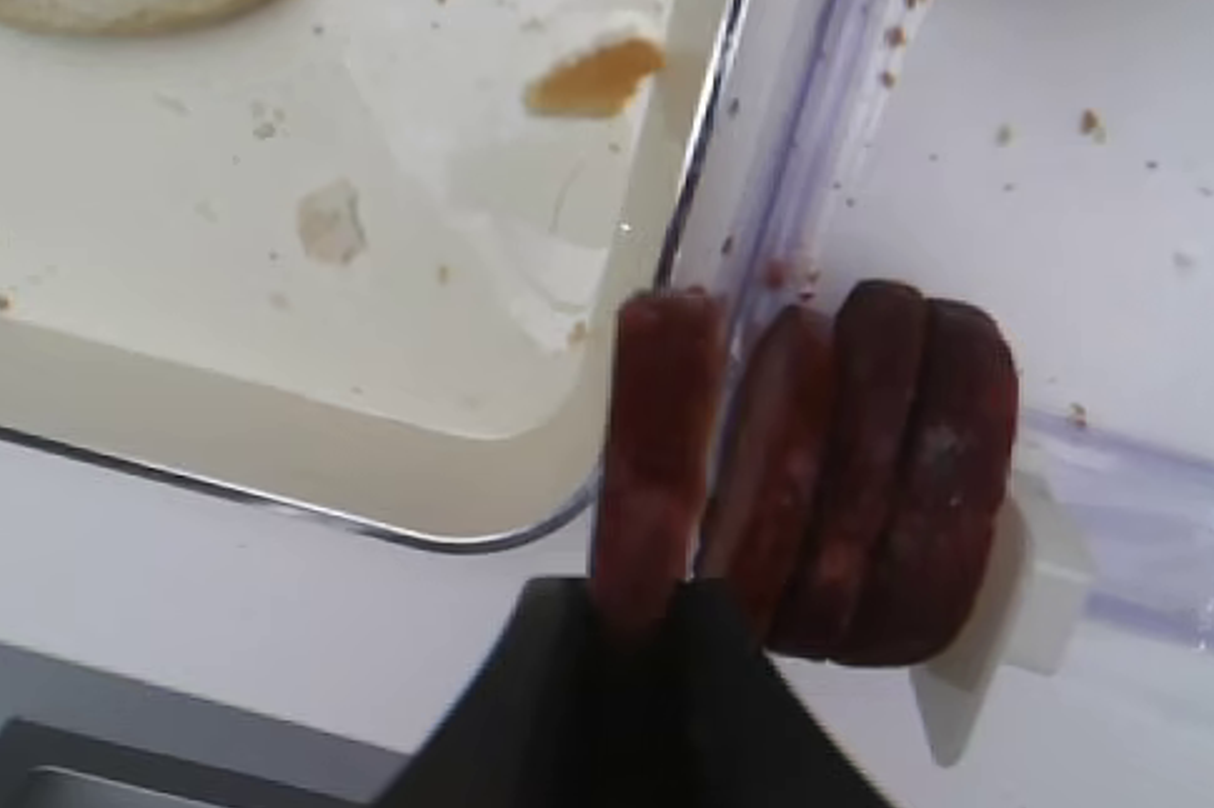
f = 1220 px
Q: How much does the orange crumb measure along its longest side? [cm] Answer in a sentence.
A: The span of the orange crumb along its longest direction is 2.4 centimetres.
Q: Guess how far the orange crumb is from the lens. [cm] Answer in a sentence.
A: The orange crumb lies at roughly 20.0 centimetres from the camera.
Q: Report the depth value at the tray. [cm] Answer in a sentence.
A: Along the camera's viewing axis, the tray is 22.3 centimetres out.
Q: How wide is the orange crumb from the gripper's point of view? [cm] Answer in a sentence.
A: From the image, the width of the orange crumb is estimated at 1.2 centimetres.
